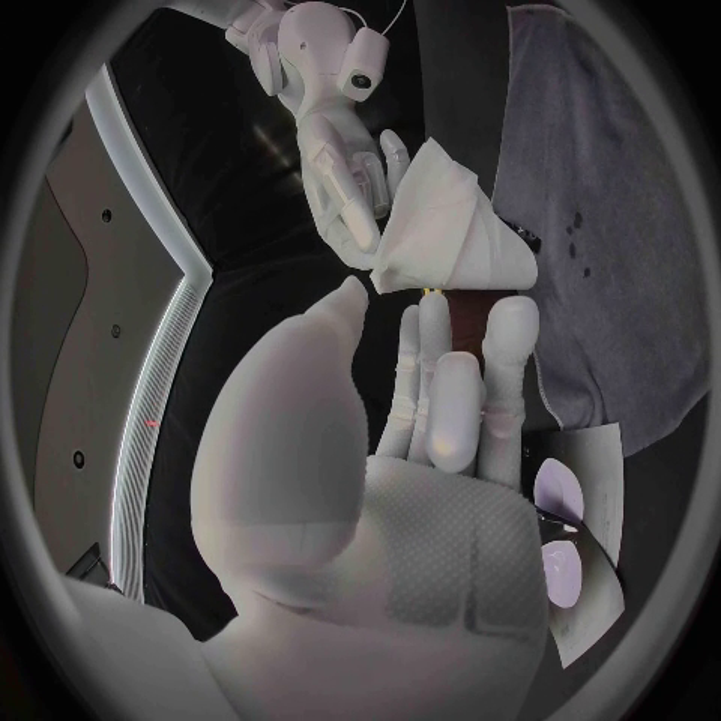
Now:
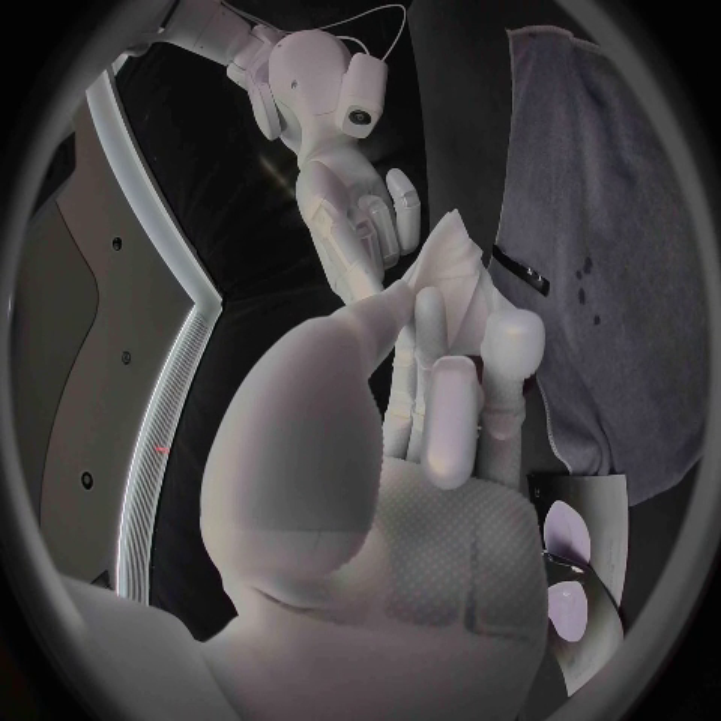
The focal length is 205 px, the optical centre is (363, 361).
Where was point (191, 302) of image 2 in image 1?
[181, 273]
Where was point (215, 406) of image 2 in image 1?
[205, 377]
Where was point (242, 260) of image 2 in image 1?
[233, 230]
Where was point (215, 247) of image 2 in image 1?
[206, 217]
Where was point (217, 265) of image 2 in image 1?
[207, 235]
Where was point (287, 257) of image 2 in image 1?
[279, 226]
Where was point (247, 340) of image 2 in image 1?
[237, 310]
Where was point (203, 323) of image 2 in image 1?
[193, 295]
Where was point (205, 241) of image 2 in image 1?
[195, 211]
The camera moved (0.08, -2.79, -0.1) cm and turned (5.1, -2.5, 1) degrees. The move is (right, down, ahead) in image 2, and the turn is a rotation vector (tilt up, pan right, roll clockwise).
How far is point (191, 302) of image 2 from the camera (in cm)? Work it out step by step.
Match in image 1: (181, 273)
Lens distortion: too large to triangulate
Depth ≈ 100.2 cm
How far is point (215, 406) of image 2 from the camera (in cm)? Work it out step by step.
Match in image 1: (205, 377)
Lens distortion: too large to triangulate
Depth ≈ 89.6 cm
